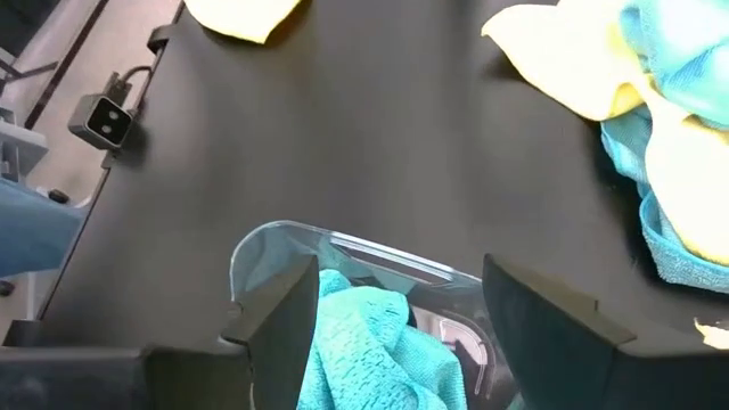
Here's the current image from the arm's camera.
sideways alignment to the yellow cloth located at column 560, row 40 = Right by 16.9 cm.
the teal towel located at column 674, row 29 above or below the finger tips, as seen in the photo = Above.
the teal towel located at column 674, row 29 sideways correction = Right by 20.2 cm.
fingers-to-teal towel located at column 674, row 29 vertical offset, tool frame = Up by 8.2 cm.
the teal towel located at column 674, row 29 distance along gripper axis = 18.2 cm.
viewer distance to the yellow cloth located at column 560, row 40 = 33.6 cm.
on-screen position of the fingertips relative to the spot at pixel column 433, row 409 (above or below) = Above.
